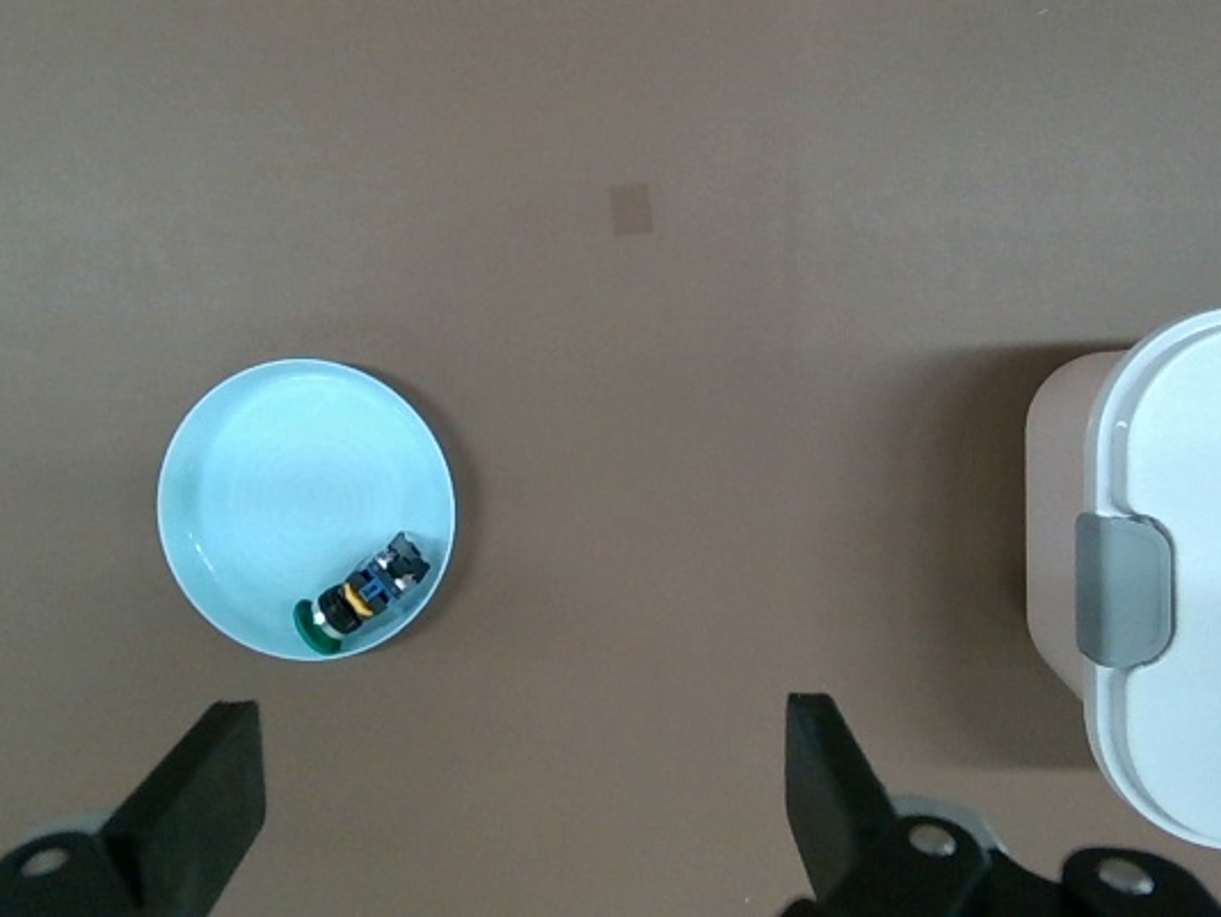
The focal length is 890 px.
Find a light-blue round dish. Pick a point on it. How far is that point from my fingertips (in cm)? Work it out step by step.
Where the fingertips would meet: at (530, 713), depth ~ 16.4 cm
Light-blue round dish: at (300, 460), depth ~ 55.0 cm
Ahead = object depth - fingertip depth = 55.0 - 16.4 = 38.6 cm
Right of the fingertips ~ -16.7 cm
Down from the fingertips ~ -1.1 cm
Total distance = sqrt(ahead**2 + right**2 + down**2) = sqrt(38.6**2 + (-16.7)**2 + (-1.1)**2) = 42.1 cm
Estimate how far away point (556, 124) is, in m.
0.53
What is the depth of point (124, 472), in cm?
56.0
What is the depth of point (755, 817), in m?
0.55
